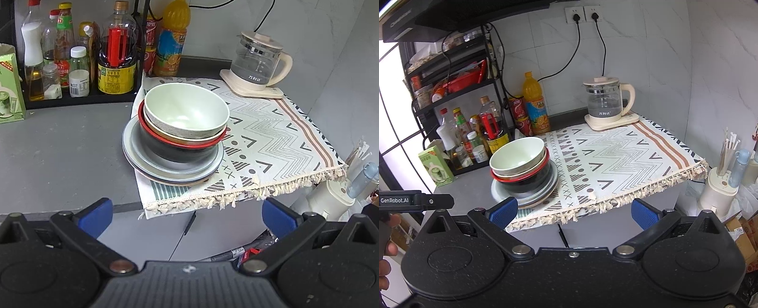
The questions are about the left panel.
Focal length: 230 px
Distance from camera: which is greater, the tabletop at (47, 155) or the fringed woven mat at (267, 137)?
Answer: the fringed woven mat
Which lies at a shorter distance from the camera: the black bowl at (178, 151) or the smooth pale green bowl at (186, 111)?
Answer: The nearer one is the black bowl.
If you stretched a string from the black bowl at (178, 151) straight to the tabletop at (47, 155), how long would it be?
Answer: Roughly 28 centimetres in a straight line.
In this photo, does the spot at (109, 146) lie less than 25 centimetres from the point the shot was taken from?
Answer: No
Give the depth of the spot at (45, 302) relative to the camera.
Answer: Approximately 4 centimetres.
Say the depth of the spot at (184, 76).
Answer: About 74 centimetres.
